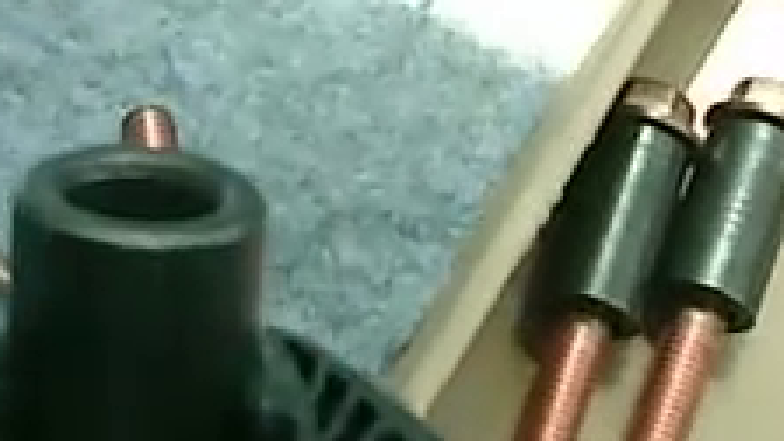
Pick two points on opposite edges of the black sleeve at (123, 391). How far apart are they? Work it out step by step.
Real span: about 1.8 cm
Endpoints: (10, 390), (252, 393)
Apparent span = sqrt((252 - 10)^2 + (393 - 390)^2) = 242 px
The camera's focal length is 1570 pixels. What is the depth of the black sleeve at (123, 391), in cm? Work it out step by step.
Depth = focal length * real span / apparent span = 1570 * 1.8 / 242 = 11.7 cm
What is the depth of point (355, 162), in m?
0.286
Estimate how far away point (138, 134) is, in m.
0.276
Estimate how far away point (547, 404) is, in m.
0.260
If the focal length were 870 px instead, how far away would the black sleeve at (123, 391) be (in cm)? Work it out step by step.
Depth = focal length * real span / apparent span = 870 * 1.8 / 242 = 6.5 cm
